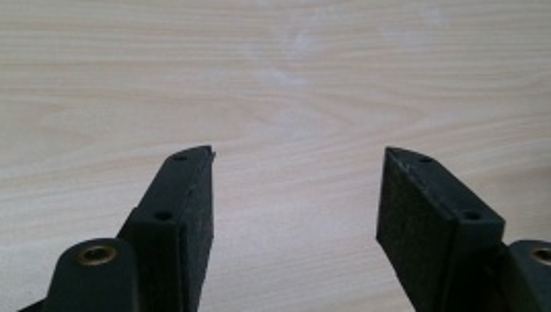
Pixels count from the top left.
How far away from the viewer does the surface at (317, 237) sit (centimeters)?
approx. 20.9cm
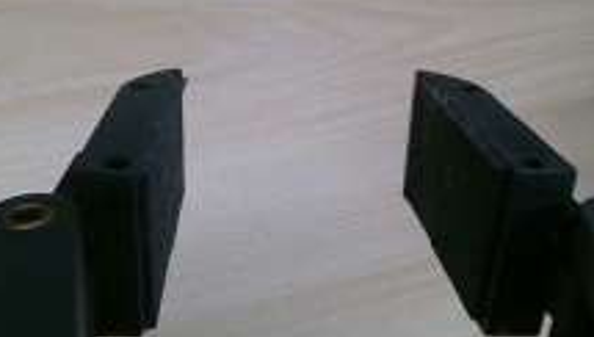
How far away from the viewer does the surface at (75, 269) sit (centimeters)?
approx. 6.6cm
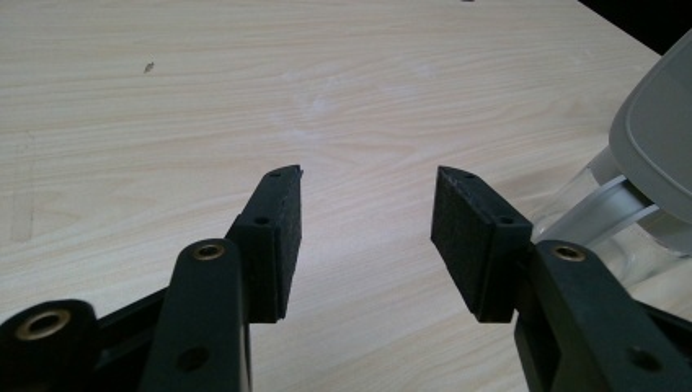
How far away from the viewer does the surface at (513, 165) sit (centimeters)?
approx. 31.2cm
